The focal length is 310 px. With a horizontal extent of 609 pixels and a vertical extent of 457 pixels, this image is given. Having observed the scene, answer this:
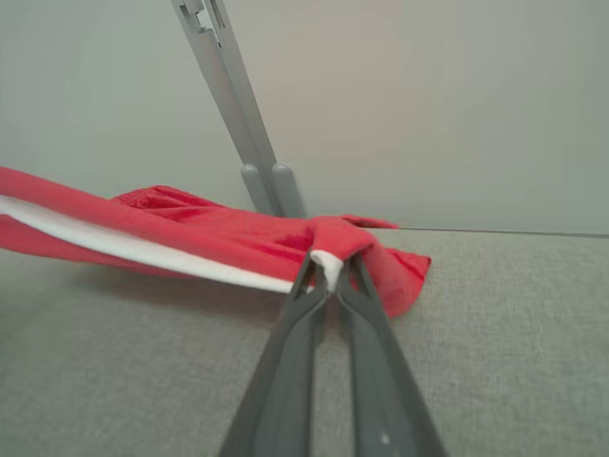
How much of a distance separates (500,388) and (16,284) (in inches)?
14.43

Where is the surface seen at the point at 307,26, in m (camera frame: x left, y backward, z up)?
(-0.005, -0.417, 0.271)

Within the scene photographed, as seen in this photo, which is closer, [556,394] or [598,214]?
[556,394]

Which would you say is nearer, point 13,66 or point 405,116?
point 405,116

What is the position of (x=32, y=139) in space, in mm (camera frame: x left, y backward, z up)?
(615, -717, 200)

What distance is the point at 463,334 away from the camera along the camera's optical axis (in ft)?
0.549

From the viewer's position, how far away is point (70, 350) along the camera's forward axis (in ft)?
0.681

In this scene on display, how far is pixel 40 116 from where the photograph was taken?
0.661m

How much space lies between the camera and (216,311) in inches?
8.24

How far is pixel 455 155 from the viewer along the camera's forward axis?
48.8cm

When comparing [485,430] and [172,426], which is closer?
[485,430]

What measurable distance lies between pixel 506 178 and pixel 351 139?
0.260 meters

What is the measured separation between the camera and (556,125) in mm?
418

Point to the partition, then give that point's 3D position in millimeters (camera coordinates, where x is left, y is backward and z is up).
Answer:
(485,95), at (-250, -416, 183)

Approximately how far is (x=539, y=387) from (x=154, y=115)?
65.4cm

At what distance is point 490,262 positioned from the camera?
7.99 inches

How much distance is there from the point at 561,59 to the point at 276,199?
0.496m

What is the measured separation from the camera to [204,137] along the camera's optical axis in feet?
1.946
